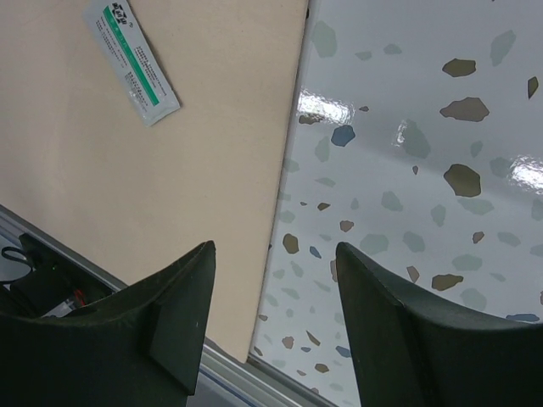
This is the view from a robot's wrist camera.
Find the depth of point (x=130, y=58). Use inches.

approx. 9.5 inches

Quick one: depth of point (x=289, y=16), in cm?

approx. 18.0 centimetres

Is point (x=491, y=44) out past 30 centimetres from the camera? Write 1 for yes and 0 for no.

0

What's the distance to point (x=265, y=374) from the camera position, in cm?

approx. 38.1 centimetres

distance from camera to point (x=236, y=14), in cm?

approx. 19.3 centimetres

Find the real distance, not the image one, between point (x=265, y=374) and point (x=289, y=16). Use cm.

approx. 35.7 centimetres

